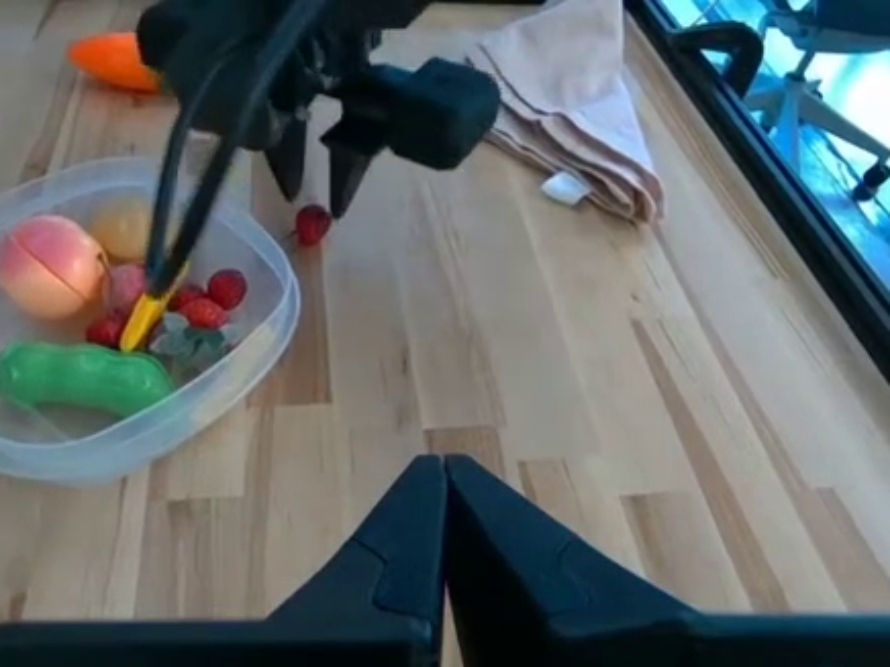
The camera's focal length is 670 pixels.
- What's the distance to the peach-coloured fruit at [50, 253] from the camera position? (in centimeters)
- 31.6 centimeters
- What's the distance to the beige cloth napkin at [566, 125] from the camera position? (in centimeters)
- 47.1 centimeters
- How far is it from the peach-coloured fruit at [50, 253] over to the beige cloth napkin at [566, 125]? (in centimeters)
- 34.8 centimeters
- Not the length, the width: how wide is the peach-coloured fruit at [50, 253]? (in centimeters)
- 4.9 centimeters
